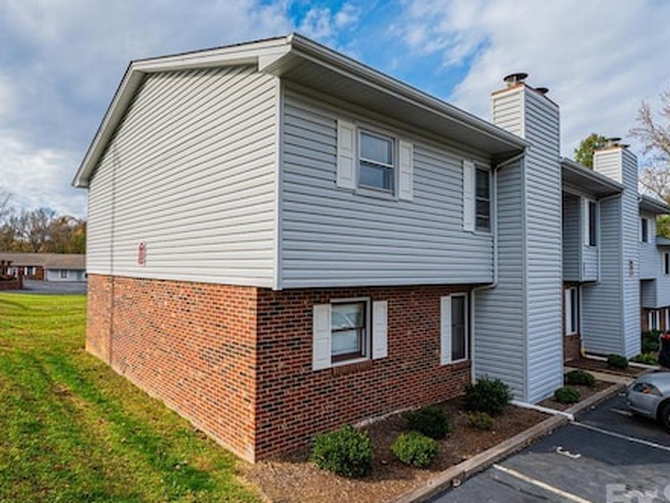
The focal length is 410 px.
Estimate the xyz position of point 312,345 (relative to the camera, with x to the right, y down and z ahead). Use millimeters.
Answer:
(-412, 1537, 6756)

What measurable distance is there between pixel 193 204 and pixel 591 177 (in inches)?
451

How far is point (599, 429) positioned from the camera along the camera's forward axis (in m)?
8.77

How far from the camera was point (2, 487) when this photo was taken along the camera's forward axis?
446 cm

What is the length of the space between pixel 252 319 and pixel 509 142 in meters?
6.87

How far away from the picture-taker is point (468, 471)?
6.38 metres

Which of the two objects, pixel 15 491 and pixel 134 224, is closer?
pixel 15 491

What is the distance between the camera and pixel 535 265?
10266 mm

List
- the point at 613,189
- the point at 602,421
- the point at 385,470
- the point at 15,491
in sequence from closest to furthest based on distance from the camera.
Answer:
the point at 15,491, the point at 385,470, the point at 602,421, the point at 613,189

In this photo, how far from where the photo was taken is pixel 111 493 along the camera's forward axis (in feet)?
16.0

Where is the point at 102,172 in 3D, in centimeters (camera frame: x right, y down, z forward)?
(-764, -259, 1254)

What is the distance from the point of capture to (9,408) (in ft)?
22.0

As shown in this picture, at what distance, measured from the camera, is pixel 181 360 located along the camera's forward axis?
7.75 m

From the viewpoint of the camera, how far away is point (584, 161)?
129ft

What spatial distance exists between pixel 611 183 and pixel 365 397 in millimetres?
11461

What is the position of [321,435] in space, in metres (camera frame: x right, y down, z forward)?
(-0.25, 2.83, 6.40)

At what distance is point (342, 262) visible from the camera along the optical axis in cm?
671

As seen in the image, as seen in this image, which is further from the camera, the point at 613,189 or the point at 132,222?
the point at 613,189

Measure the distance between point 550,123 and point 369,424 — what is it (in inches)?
338

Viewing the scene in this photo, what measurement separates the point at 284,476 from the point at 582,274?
1199cm

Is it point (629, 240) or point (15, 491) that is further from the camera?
point (629, 240)

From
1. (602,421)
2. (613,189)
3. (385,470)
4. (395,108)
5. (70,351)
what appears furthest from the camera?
(613,189)

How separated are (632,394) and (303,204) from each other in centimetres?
799
